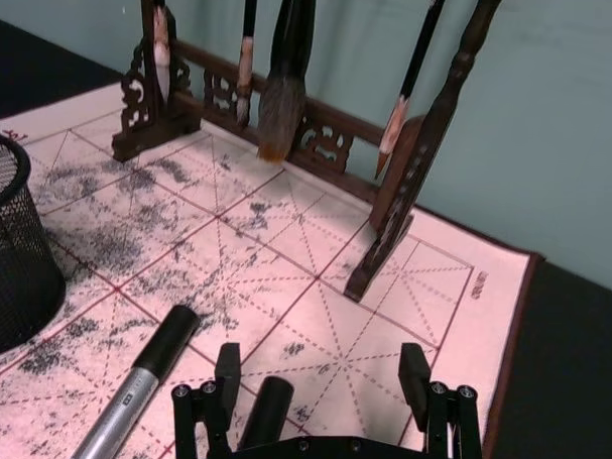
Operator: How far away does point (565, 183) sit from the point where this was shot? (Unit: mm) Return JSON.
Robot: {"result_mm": 335}
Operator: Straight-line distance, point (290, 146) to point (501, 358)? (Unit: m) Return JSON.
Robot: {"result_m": 0.212}
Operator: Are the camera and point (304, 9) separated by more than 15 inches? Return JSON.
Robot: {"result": false}
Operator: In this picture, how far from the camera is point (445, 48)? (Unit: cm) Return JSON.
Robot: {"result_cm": 32.7}
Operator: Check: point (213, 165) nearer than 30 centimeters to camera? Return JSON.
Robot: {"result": false}
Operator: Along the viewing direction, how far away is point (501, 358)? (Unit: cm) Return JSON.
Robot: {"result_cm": 27.3}
